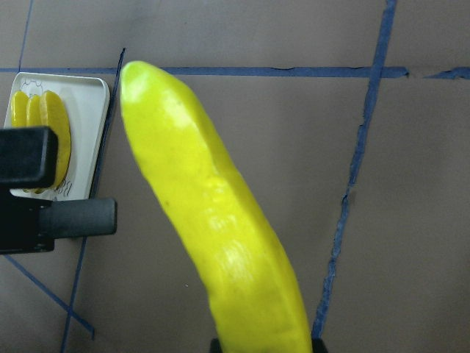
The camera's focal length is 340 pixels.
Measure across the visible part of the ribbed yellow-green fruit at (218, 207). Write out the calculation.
Real span ≈ 3.4 cm
Edge pixels: (175, 227), (250, 193)
Span in pixels = √((250 - 175)² + (227 - 193)²) = 82 px
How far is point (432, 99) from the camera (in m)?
0.276
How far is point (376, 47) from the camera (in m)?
0.307
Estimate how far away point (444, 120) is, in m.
0.270
